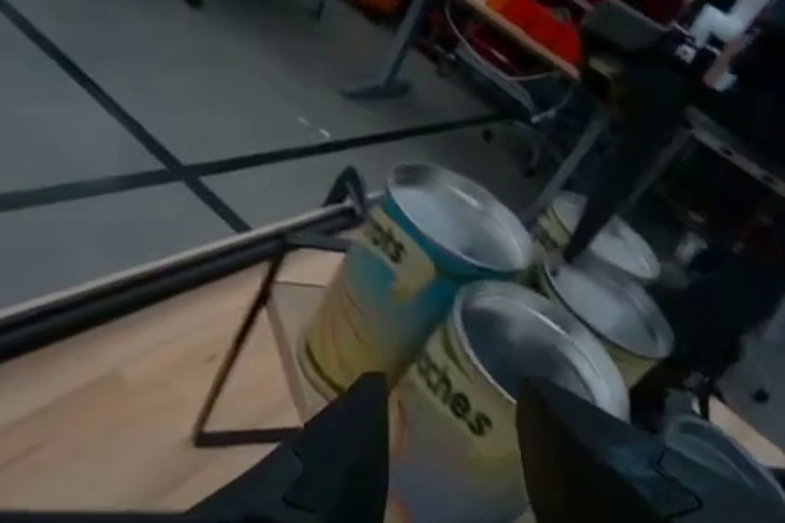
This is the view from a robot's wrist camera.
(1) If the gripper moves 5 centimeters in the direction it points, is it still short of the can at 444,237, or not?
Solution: yes
